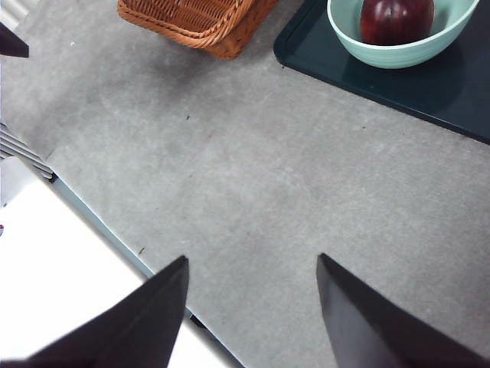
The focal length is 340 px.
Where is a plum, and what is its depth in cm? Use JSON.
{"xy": [397, 19], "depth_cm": 28.9}
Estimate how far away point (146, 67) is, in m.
0.463
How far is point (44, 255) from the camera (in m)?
0.401
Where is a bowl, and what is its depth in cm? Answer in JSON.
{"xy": [429, 47], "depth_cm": 27.2}
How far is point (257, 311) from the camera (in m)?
0.289
